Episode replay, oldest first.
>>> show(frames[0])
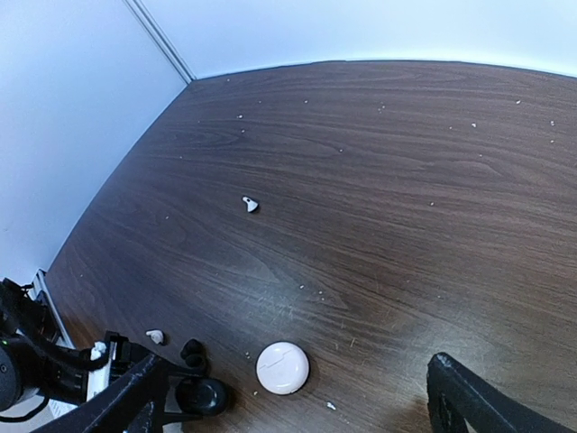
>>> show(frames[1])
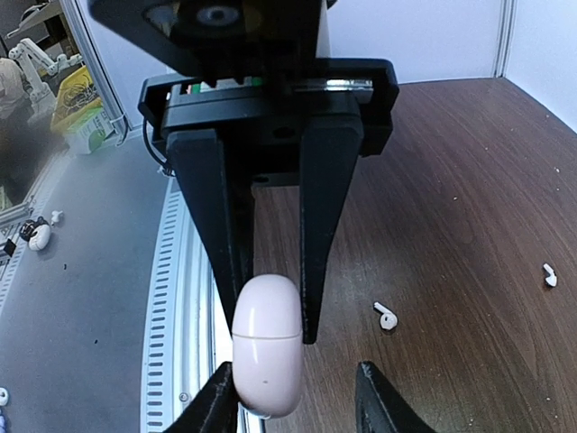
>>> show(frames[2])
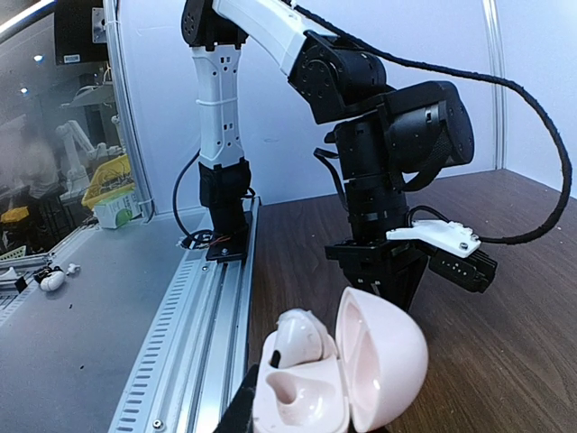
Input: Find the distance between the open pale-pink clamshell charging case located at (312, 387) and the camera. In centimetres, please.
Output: 6.6 cm.
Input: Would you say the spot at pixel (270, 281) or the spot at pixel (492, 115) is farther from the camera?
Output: The spot at pixel (492, 115).
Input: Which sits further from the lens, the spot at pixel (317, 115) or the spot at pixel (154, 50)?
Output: The spot at pixel (154, 50).
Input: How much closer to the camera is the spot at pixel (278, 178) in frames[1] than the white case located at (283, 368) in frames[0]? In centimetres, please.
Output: 9.9 cm.
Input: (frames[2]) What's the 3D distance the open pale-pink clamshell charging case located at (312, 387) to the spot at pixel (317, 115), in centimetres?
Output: 23.5 cm.
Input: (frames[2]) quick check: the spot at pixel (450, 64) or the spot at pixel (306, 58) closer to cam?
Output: The spot at pixel (306, 58).
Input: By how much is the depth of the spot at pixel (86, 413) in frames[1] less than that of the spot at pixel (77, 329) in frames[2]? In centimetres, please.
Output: 9.7 cm.
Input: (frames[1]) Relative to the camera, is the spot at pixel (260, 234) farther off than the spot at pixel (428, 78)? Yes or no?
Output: No.
